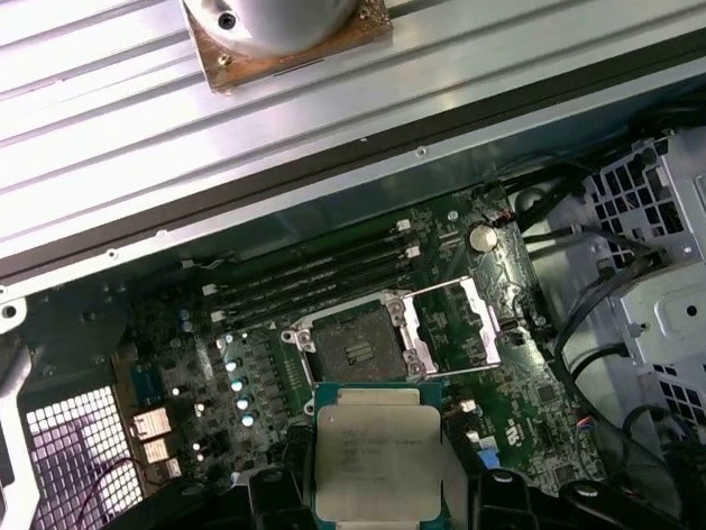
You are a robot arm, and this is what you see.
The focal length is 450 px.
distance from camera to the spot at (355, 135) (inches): 14.2
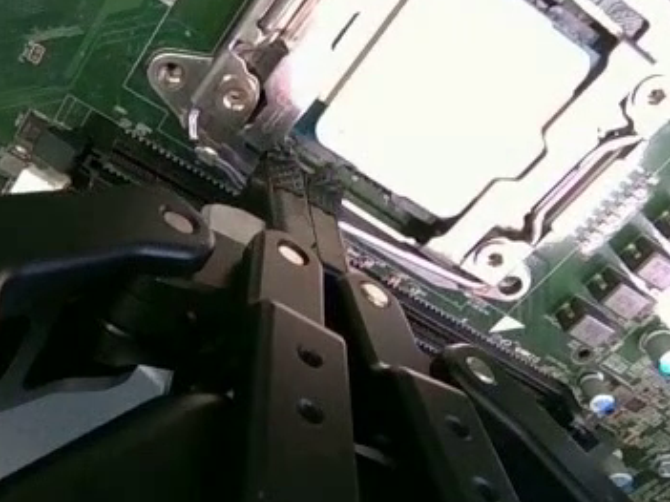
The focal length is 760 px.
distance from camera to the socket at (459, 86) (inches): 5.9
